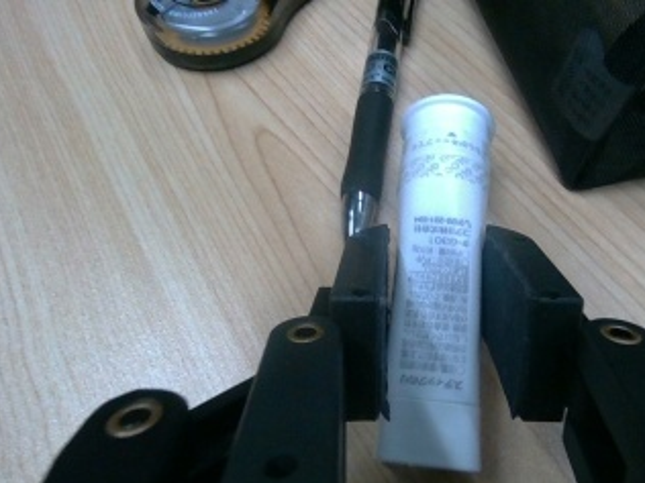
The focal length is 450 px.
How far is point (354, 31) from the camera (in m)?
0.17
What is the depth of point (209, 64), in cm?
15.4
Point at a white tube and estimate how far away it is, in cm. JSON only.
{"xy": [429, 433], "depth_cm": 7.9}
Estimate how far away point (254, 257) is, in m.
0.12
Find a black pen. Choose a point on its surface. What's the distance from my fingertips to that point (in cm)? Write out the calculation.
Where the fingertips would meet: pixel (426, 269), depth ≈ 11.2 cm
Black pen: pixel (374, 106), depth ≈ 13.6 cm
Forward = object depth - fingertip depth = 13.6 - 11.2 = 2.4 cm
Right of the fingertips ≈ -1.4 cm
Down from the fingertips ≈ -4.9 cm
Distance = sqrt(forward^2 + right^2 + down^2) = sqrt(2.4^2 + (-1.4)^2 + (-4.9)^2) = 5.6 cm
